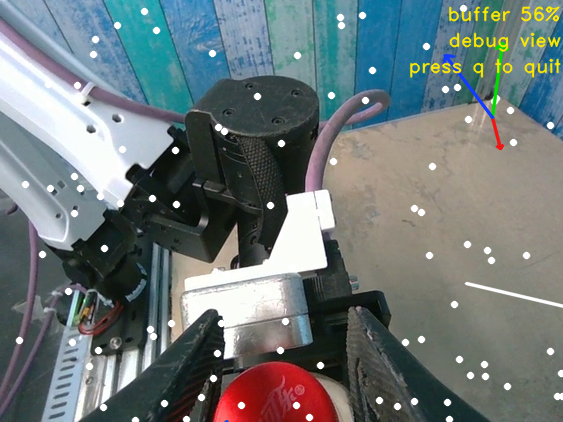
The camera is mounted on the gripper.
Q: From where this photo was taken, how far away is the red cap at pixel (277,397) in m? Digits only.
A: 0.077
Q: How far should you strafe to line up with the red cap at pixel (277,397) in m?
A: left 0.002
